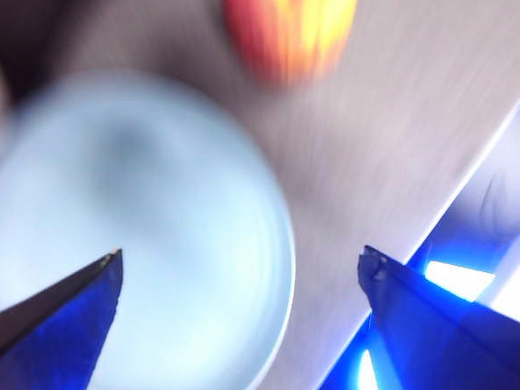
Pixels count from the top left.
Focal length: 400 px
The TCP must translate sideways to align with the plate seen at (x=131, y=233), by 6.8 centimeters left.
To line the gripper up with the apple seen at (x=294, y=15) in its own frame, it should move 2.4 centimeters right and 7.7 centimeters up.
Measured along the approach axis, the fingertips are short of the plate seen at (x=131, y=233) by 10.3 centimeters.
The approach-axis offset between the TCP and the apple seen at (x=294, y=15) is 8.9 centimeters.
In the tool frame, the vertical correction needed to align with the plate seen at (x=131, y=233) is 4.5 centimeters down.
